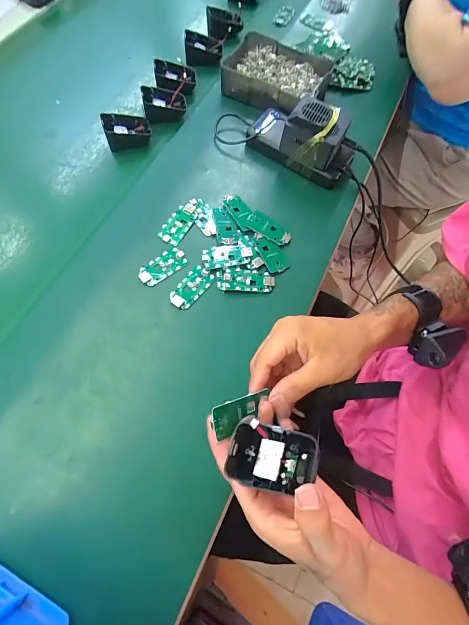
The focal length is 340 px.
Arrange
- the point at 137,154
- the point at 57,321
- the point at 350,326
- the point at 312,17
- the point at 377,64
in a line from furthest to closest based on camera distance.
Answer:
1. the point at 312,17
2. the point at 377,64
3. the point at 137,154
4. the point at 57,321
5. the point at 350,326

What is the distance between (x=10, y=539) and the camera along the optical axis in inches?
12.47

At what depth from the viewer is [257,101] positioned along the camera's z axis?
567 millimetres

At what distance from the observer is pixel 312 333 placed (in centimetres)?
29.7

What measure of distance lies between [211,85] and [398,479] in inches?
26.09

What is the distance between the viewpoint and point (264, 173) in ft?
1.694

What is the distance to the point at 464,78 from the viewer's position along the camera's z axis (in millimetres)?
471

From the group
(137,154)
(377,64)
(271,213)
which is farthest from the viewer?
(377,64)

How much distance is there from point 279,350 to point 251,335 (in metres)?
0.121

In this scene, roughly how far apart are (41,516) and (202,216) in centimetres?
38.4

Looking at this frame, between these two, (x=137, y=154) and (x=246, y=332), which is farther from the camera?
(x=137, y=154)

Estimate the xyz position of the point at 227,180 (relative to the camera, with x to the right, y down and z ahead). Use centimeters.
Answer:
(-1.1, -19.6, 50.1)

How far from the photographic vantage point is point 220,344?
41.4 centimetres

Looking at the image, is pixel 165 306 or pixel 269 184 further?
pixel 269 184

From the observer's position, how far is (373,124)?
624 millimetres

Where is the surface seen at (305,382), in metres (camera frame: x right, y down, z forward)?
(0.062, 0.061, 0.294)

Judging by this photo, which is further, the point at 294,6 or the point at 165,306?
the point at 294,6

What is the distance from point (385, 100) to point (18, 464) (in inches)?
30.88

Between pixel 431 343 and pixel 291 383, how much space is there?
154mm

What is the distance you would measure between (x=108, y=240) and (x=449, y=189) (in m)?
0.714

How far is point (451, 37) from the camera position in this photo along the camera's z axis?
48.1 centimetres

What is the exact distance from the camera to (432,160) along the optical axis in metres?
0.711

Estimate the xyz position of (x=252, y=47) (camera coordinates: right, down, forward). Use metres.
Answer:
(0.031, -0.453, 0.575)
